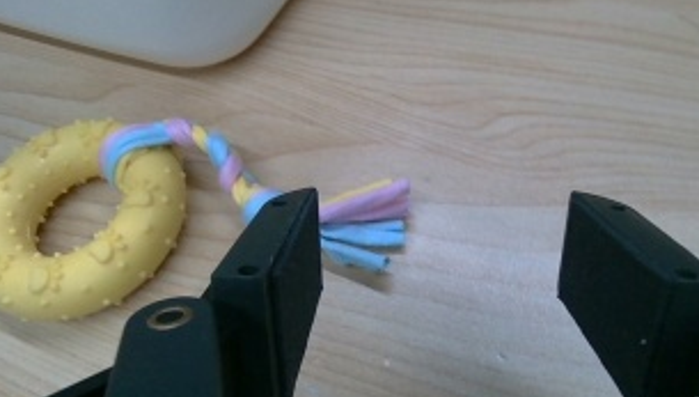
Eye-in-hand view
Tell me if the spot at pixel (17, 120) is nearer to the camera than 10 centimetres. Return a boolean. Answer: False
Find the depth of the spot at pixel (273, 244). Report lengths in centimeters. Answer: 8.2
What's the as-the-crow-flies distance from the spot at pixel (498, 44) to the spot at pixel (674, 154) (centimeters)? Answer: 7.9
